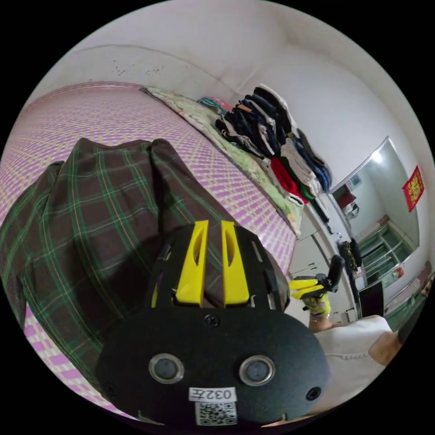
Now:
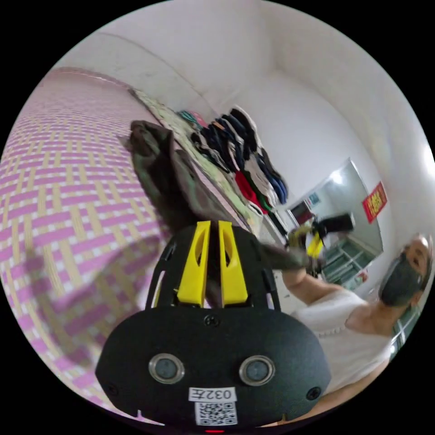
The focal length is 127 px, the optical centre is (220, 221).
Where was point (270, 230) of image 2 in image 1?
[312, 219]
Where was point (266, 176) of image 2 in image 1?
[306, 162]
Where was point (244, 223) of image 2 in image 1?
[284, 218]
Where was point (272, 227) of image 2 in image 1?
[313, 215]
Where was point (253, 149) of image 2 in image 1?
[287, 130]
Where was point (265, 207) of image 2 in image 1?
[307, 197]
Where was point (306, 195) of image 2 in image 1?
[347, 177]
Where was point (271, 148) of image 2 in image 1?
[305, 126]
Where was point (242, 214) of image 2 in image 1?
[282, 209]
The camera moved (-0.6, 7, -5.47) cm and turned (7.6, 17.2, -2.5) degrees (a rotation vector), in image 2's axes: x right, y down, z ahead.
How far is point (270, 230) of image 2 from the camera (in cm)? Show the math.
In image 1: (312, 219)
Lens distortion: too large to triangulate
Estimated depth ≈ 152.0 cm
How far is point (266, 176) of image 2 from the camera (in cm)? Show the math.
In image 1: (306, 162)
Lens distortion: too large to triangulate
Estimated depth ≈ 69.2 cm
